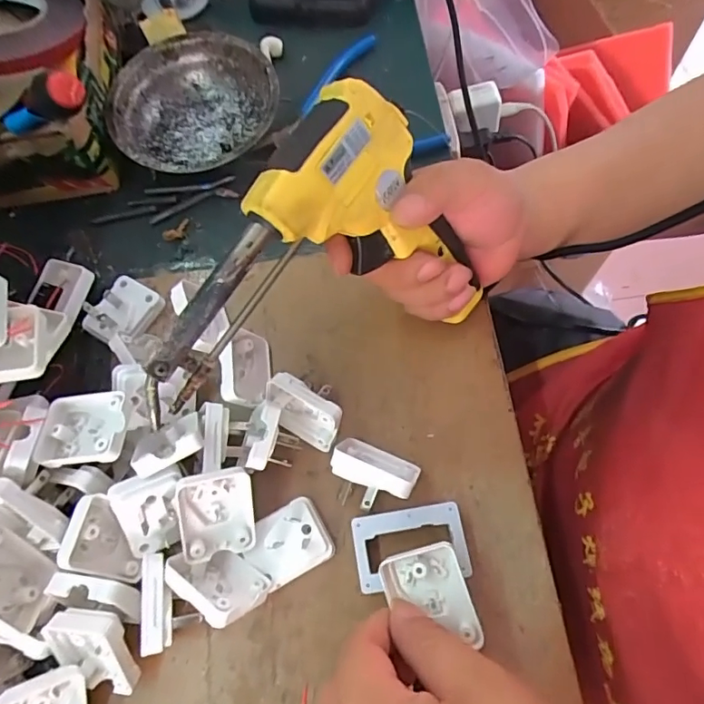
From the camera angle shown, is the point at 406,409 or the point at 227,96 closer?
the point at 406,409

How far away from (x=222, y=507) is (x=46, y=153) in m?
0.282

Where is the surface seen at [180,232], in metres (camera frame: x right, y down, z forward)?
(-0.129, -0.089, 0.378)

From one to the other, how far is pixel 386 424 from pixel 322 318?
0.085 metres

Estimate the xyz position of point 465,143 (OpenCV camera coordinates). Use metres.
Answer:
(0.108, -0.198, 0.479)

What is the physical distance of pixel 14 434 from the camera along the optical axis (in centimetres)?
26.6

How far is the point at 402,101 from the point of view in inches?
17.77

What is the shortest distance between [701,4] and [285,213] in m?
1.226

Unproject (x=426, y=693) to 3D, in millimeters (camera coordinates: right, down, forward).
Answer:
(29, 131, 194)

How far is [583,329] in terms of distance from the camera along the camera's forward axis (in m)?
0.441

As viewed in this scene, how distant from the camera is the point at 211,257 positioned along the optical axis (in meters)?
0.379

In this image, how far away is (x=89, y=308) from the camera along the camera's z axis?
13.16 inches

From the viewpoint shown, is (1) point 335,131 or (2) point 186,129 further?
(2) point 186,129

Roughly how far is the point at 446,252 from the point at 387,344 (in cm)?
7.6

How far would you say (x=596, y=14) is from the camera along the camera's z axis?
98.2 cm

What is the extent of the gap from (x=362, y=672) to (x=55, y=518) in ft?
0.583

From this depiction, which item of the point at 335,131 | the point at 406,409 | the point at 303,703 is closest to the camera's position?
the point at 335,131

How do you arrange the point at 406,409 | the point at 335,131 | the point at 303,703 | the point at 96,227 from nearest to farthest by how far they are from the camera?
the point at 335,131 < the point at 303,703 < the point at 406,409 < the point at 96,227

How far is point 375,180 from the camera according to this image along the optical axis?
255 mm

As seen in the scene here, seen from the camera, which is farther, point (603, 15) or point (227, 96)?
point (603, 15)

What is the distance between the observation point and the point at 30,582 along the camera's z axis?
0.883ft

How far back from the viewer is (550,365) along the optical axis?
44.0cm

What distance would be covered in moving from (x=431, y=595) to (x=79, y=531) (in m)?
0.183
